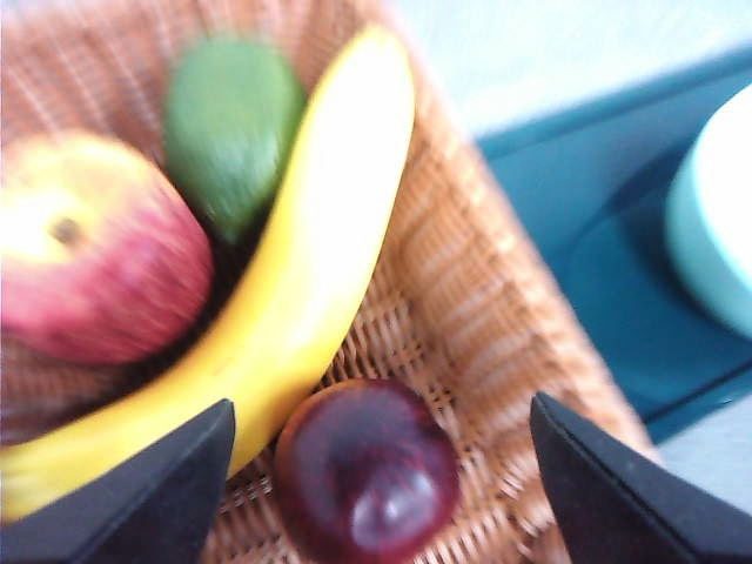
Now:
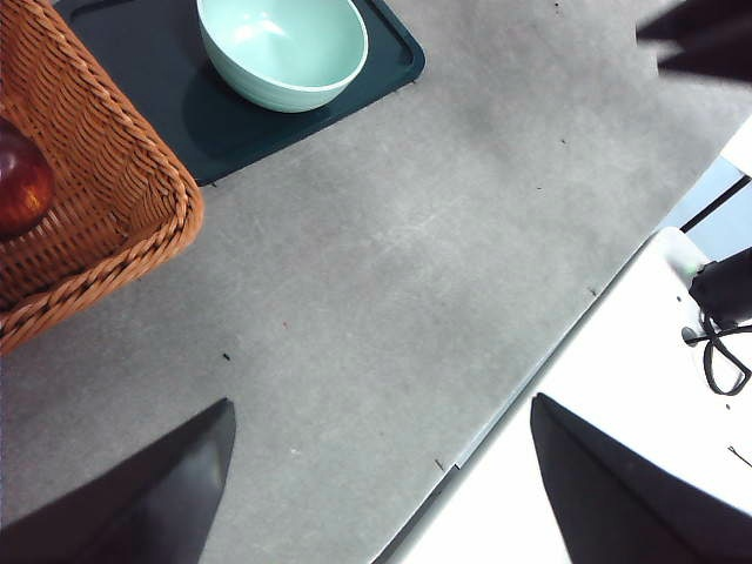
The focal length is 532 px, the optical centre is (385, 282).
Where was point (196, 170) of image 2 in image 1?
hidden
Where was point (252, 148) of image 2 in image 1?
[709, 396]
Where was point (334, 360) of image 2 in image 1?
out of view
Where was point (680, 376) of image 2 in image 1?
out of view
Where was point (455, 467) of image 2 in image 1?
out of view
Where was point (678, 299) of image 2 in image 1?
out of view
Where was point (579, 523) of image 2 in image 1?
on the gripper
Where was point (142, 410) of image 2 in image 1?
out of view
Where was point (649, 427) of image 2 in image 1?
out of view
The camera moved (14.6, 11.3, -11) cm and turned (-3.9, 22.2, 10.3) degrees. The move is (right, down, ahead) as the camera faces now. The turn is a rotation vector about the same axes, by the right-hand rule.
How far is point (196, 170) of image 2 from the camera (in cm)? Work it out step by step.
In image 1: hidden, so can't triangulate
Estimated depth ≈ 36.5 cm
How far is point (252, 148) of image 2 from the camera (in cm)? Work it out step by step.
In image 1: (709, 396)
Lens distortion: small
Without the rotation = (709, 396) rotated by (3.9, -22.2, -10.3) degrees = (479, 311)
Parallax in x = 479 - 252 = 227 px
Pixels from centre = 479 - 385 = 94 px
Depth = (focal length × move right - pixels from centre × move ahead) / parallax = (532 × 14.6 - 94 × (-11)) / 227 = (7767.2 - (-1034)) / 227 = 8801.2 / 227 = 38.8 cm
